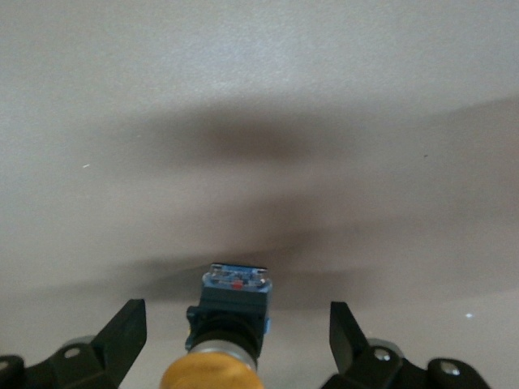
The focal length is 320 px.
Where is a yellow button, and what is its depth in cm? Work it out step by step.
Pixel: (212, 375)
Endpoints: (166, 370), (253, 370)
Span in the image = 253 − 166 = 87 px
Physical span ≈ 3.1 cm
Depth = focal length × physical span / span in the image = 320 × 3.1 / 87 = 11.4 cm
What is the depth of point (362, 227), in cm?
17.4
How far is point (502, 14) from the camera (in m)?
0.144
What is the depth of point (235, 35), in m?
0.147
